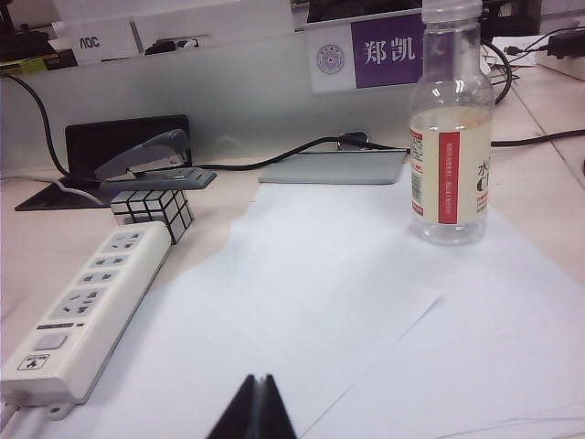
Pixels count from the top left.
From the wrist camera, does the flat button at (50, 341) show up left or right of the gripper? left
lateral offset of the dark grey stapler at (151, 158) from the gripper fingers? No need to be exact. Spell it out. left fifteen centimetres
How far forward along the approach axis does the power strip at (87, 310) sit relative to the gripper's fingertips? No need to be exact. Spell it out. seventeen centimetres
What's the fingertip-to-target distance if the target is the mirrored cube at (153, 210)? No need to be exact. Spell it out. thirty-seven centimetres
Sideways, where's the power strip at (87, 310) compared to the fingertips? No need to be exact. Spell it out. left sixteen centimetres
